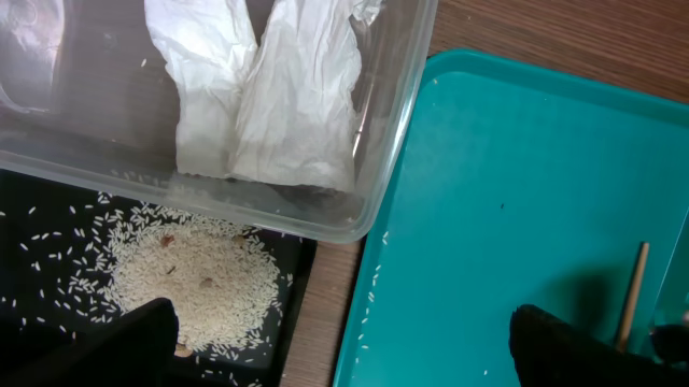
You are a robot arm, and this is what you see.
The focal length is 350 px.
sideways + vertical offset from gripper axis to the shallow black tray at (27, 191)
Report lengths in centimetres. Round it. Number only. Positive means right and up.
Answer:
-25, -5
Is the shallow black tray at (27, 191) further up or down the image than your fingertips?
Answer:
up
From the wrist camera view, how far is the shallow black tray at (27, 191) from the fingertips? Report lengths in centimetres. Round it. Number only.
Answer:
31
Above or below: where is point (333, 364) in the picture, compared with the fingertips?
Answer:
below
